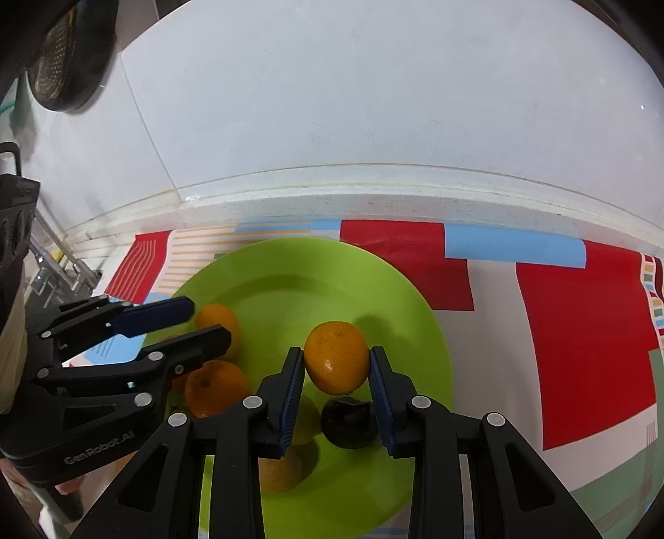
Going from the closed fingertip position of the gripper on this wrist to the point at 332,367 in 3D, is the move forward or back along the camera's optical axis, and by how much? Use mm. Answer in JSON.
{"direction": "back", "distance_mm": 27}

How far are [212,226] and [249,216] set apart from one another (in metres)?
0.050

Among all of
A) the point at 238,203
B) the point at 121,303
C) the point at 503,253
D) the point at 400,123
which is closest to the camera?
the point at 121,303

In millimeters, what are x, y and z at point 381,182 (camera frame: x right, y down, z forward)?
(37, -83, 193)

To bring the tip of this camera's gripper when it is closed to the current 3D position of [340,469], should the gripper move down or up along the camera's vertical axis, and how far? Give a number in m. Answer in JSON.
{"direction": "down", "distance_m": 0.060}

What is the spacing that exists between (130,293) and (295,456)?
10.07 inches

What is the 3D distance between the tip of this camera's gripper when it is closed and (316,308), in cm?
5.3

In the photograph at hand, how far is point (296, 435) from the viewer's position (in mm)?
109

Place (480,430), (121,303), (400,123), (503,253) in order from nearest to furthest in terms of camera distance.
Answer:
(480,430), (121,303), (400,123), (503,253)

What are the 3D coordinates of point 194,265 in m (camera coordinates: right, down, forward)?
(-0.143, -0.019, 0.229)

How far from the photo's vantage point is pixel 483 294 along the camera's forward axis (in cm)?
16.8

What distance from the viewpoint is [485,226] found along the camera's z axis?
185 mm

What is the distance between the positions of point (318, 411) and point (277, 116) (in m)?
0.204

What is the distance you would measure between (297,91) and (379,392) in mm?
193

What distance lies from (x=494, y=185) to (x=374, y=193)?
0.103m

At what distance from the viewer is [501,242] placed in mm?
181

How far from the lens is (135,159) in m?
0.198

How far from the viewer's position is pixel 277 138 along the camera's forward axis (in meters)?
0.179

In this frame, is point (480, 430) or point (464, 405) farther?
point (464, 405)

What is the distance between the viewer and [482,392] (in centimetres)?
12.7

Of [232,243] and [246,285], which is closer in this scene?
[246,285]

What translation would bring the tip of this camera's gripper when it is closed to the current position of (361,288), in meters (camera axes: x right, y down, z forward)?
(0.016, -0.034, 0.041)

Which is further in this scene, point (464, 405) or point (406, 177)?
point (406, 177)

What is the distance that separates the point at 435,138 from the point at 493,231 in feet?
0.296

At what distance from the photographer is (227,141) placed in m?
0.183

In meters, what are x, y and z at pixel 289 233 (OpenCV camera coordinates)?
(-0.040, -0.045, 0.215)

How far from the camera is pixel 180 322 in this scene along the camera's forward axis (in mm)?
145
